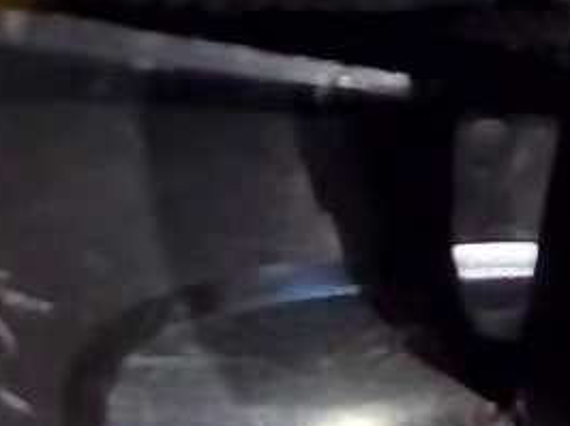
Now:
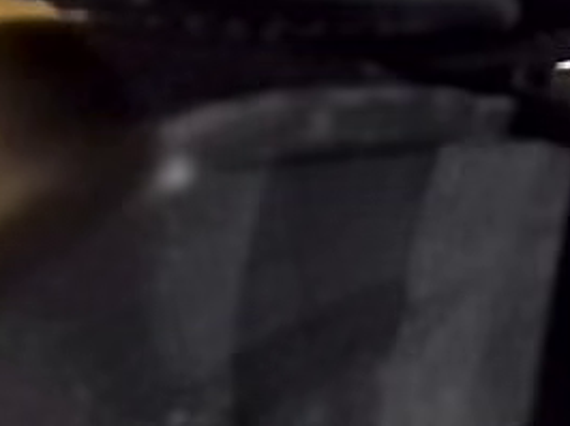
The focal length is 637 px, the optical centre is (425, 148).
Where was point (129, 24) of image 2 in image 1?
on the gripper
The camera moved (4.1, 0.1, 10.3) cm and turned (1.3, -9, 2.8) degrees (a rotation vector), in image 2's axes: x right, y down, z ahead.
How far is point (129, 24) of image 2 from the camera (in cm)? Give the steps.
In image 1: it moves with the camera, so can't triangulate
Depth by eye ≈ 6.9 cm
